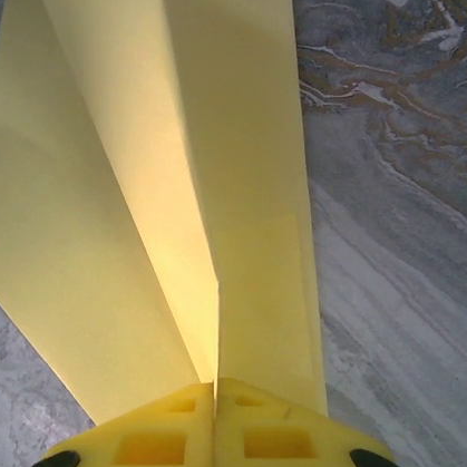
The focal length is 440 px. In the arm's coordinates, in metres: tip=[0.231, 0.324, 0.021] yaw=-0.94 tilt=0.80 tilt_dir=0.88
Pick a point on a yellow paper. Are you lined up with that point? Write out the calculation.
Yellow paper: pixel (48, 237)
Spot straight below the gripper: (219, 402)
Gap right in the picture ≈ -0.048 m
Gap up in the picture ≈ 0.043 m
Picture right, in the arm's axes = (cos(yaw), sin(yaw)) = (cos(-0.94), sin(-0.94)) = (0.590, -0.808)
Picture up, in the arm's axes = (-sin(yaw), cos(yaw)) = (0.808, 0.590)
Move = gap right × picture right + gap up × picture up = -0.048 × (0.590, -0.808) + 0.043 × (0.808, 0.590) = (0.006, 0.064) m
New position = tip + move = (0.231, 0.324) + (0.006, 0.064) = (0.237, 0.388) m
Distance to move = √(0.006² + 0.064²) = 0.064 m
Lined up (within 0.02 m)? 0.064 ≥ 0.02, so no
